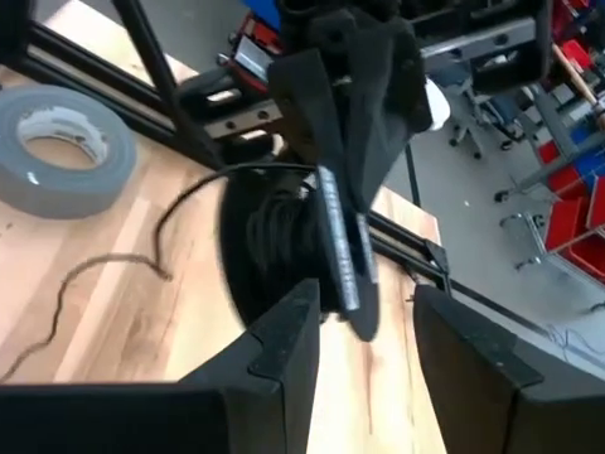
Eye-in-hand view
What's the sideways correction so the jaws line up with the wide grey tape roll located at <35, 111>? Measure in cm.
30.3cm left

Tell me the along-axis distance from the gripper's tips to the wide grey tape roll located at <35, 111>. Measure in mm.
318mm

